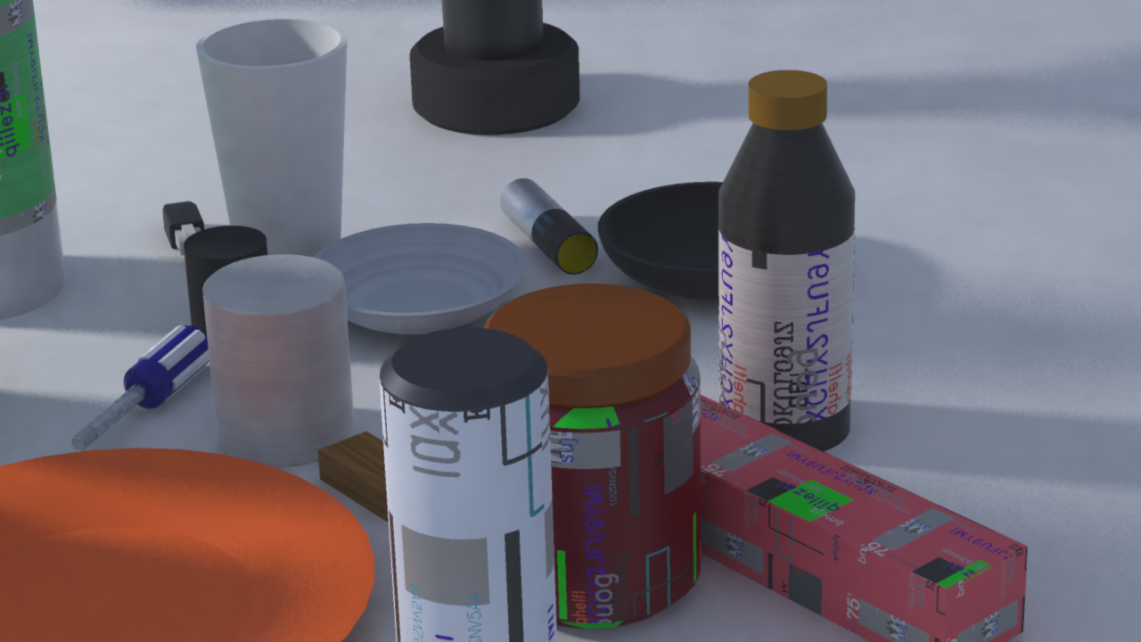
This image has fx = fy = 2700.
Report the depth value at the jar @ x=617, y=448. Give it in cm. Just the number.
91.7
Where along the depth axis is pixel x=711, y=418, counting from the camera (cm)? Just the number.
101.7
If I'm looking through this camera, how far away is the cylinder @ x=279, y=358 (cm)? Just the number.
104.6
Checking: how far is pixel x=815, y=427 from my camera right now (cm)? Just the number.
106.0
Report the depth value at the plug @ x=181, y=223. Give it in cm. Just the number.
125.6
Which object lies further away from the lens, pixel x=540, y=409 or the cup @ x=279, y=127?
cup @ x=279, y=127
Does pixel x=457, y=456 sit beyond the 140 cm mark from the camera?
No.
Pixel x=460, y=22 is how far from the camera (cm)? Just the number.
137.4
